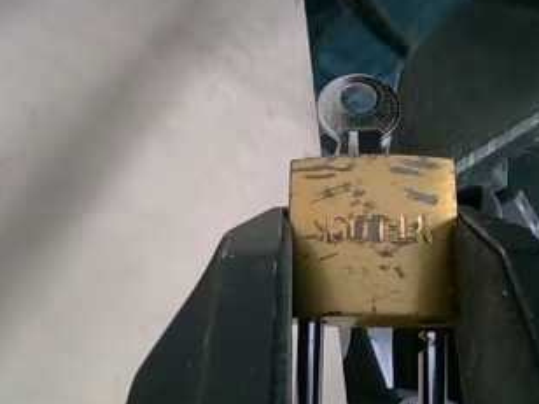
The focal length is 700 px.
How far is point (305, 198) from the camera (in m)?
0.100
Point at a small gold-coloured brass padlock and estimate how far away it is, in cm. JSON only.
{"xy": [373, 219], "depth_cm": 9.7}
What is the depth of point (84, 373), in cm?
17.9
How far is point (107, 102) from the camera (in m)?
0.220
